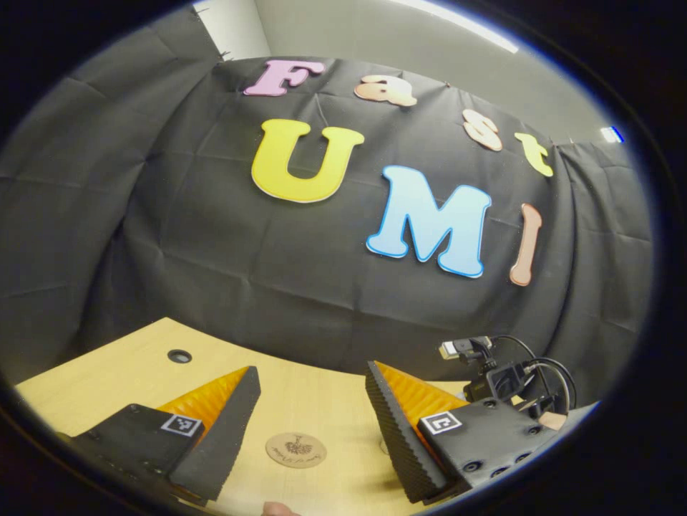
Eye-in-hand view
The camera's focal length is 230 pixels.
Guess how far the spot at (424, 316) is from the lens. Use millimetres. 682 mm.
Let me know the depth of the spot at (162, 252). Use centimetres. 60.6 cm.
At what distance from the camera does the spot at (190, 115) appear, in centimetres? 64.6 cm.
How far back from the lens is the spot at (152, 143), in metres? 0.616 m.
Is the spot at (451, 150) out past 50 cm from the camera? Yep.
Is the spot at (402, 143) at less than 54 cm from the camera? Nope.
